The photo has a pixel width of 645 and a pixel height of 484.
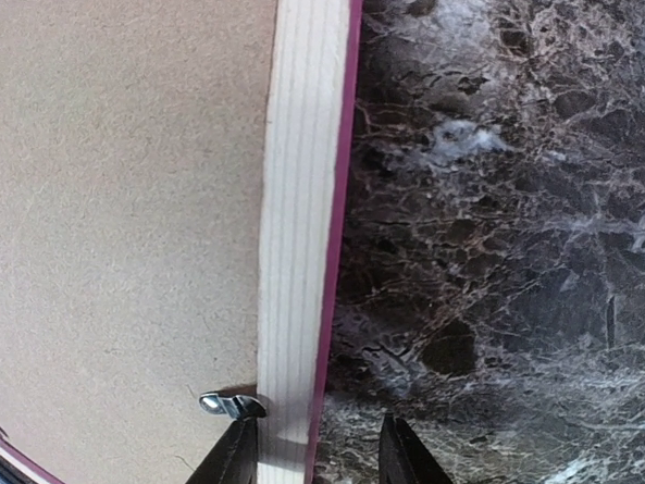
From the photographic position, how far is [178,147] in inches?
3.56

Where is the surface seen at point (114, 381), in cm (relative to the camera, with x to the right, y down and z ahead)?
(-7.7, 5.1, 11.6)

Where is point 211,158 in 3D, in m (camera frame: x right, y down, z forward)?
(-0.028, -0.021, 0.090)

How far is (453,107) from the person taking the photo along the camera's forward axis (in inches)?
3.08

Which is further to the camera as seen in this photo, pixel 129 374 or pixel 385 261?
pixel 129 374

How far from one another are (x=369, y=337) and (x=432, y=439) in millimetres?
43

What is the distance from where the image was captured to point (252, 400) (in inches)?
3.93

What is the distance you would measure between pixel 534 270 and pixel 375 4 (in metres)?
0.075

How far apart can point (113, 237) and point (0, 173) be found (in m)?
0.068

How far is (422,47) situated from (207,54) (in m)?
0.053

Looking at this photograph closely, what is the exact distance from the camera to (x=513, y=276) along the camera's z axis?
3.37 inches

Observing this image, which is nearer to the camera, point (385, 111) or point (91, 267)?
point (385, 111)

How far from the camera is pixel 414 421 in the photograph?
0.336 feet

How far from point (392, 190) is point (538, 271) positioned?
4.3 centimetres

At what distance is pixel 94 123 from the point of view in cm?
9.4

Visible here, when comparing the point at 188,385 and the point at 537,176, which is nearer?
the point at 537,176

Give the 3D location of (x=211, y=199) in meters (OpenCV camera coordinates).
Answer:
(-0.028, -0.011, 0.092)

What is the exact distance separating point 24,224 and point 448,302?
14.7 cm

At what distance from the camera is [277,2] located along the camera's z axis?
0.250 ft

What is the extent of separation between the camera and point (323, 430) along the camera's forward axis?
0.110 meters

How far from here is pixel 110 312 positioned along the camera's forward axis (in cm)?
10.8
